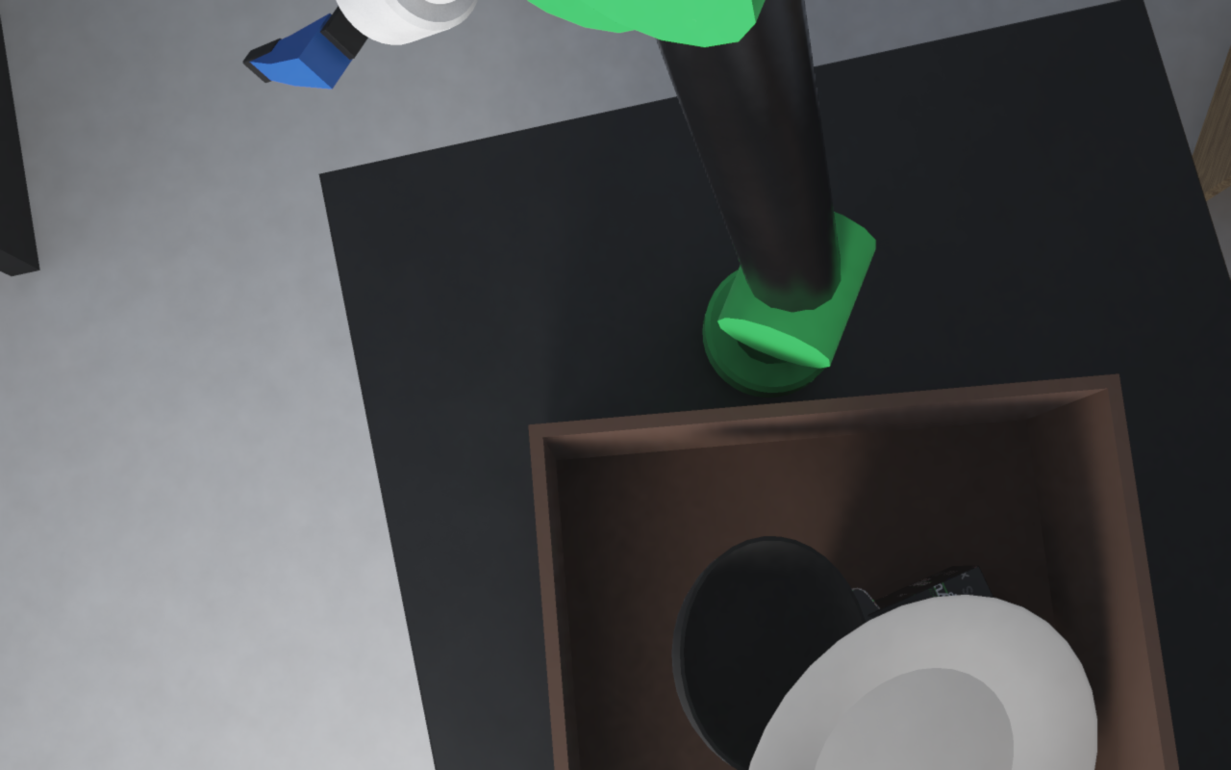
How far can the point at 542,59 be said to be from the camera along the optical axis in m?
1.906

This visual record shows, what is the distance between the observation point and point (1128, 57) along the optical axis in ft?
3.406

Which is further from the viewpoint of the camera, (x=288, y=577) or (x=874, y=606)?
(x=288, y=577)

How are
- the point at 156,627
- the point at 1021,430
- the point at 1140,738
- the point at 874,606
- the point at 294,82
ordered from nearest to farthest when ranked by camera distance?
the point at 294,82 → the point at 1140,738 → the point at 874,606 → the point at 1021,430 → the point at 156,627

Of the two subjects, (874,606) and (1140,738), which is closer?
(1140,738)

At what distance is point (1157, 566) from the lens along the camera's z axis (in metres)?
0.972

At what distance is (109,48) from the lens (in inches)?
75.25

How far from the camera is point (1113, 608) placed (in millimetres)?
845

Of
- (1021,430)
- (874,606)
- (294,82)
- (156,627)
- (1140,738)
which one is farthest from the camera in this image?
(156,627)

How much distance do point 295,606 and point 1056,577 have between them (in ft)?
3.838

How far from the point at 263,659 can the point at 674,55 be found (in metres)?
1.482

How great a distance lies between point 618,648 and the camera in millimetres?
961

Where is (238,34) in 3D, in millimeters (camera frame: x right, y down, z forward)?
(-590, -549, 1914)

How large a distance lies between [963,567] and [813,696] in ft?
0.734

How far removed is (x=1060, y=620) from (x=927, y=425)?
18.1 cm

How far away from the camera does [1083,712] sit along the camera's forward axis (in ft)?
2.731

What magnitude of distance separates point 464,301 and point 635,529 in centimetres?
23.4

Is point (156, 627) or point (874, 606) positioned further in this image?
point (156, 627)

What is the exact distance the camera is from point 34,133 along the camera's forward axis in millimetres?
1890

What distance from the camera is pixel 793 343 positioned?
0.803 m

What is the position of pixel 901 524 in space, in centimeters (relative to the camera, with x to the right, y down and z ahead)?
(22.9, 11.1, 97.5)

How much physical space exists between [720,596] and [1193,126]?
142.4 centimetres

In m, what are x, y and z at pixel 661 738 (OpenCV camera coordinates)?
(0.036, 0.275, 0.950)
